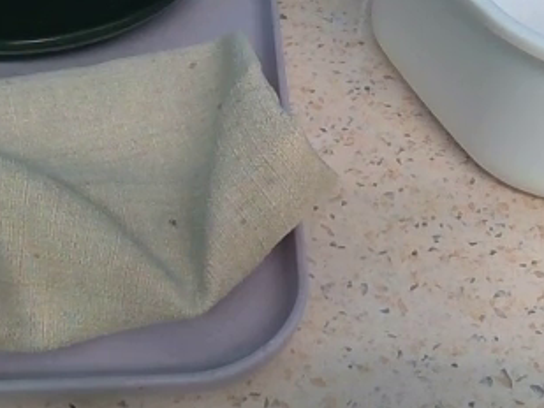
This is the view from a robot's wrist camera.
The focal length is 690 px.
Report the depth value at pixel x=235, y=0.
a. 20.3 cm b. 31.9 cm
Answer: b. 31.9 cm
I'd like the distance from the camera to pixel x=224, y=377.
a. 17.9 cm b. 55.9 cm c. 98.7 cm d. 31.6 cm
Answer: a. 17.9 cm
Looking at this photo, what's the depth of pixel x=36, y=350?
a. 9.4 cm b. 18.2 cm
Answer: b. 18.2 cm
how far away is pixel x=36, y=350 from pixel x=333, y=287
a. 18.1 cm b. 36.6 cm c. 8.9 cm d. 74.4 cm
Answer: c. 8.9 cm
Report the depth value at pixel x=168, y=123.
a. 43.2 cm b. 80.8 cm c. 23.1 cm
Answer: c. 23.1 cm
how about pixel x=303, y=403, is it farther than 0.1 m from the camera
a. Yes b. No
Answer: a. Yes
